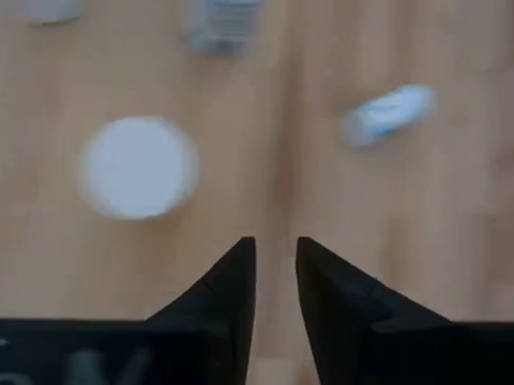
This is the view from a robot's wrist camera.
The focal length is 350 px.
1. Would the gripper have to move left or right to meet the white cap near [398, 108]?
Right.
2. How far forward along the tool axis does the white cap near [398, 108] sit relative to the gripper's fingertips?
Roughly 26.5cm.
